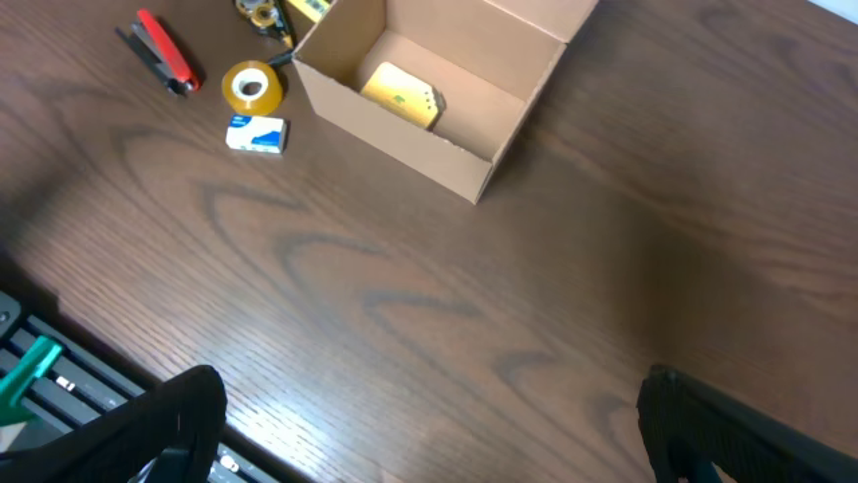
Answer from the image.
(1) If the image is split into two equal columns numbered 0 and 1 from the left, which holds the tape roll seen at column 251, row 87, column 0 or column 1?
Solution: Column 0
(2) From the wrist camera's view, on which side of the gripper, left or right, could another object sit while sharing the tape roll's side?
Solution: Left
